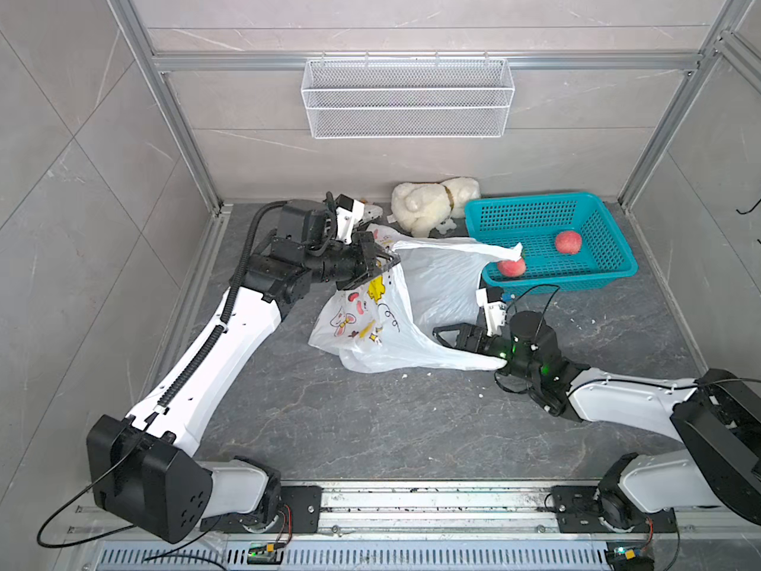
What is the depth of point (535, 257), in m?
1.110
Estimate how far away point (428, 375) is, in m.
0.907
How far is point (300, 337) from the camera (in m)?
0.948
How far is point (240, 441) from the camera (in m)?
0.828
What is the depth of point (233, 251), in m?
1.127
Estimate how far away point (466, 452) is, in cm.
81.8
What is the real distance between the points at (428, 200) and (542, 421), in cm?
55.2
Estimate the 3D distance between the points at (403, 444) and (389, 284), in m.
0.319
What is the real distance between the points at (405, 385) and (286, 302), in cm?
44.4
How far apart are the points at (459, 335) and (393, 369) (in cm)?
13.3
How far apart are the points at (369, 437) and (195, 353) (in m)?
0.489
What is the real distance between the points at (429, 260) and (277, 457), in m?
0.489
